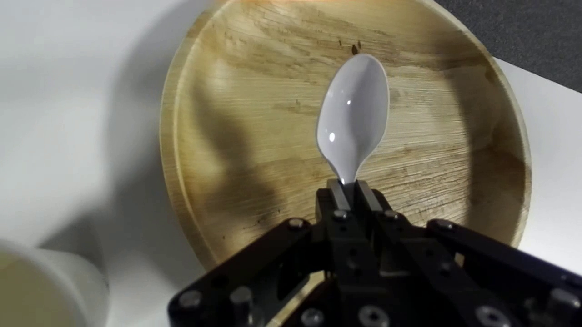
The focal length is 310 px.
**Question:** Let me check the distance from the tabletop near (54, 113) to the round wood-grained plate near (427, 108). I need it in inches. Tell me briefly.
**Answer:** About 9.7 in, straight-line.

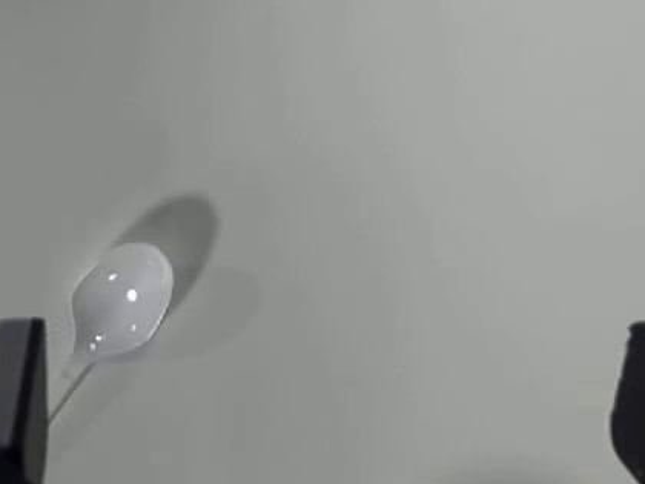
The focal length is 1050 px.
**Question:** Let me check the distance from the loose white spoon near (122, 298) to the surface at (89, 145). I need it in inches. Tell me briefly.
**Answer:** About 2.5 in, straight-line.

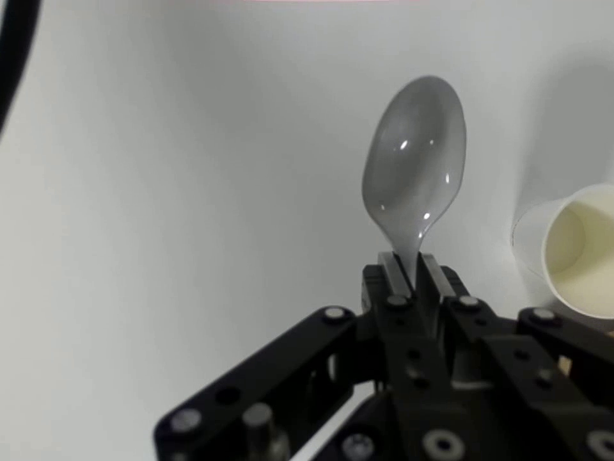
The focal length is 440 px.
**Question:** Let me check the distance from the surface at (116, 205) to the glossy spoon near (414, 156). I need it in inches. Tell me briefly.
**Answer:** About 11.2 in, straight-line.

